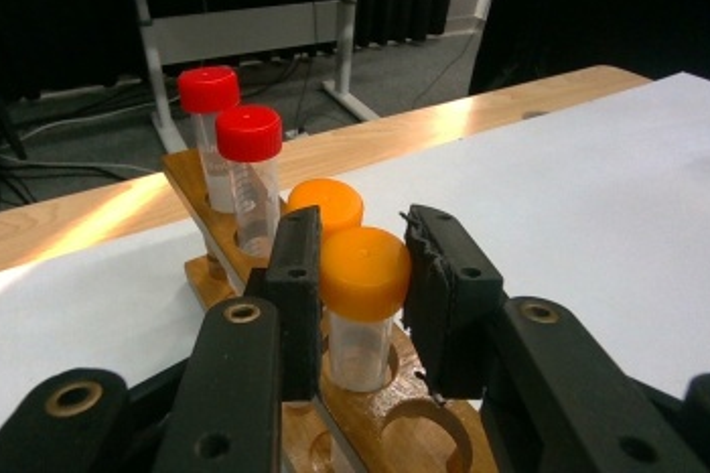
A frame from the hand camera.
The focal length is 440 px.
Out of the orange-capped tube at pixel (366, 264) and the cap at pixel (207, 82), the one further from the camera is the cap.
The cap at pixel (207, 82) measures 2.1 cm across.
